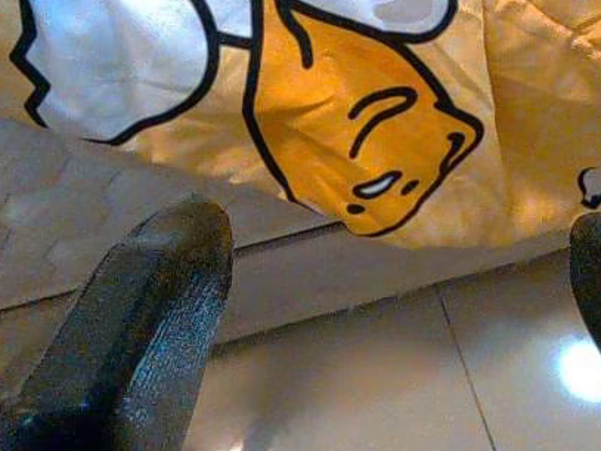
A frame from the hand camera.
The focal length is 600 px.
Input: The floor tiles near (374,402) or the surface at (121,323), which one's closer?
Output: surface at (121,323)
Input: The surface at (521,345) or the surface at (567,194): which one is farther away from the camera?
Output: surface at (521,345)
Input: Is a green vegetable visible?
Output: no
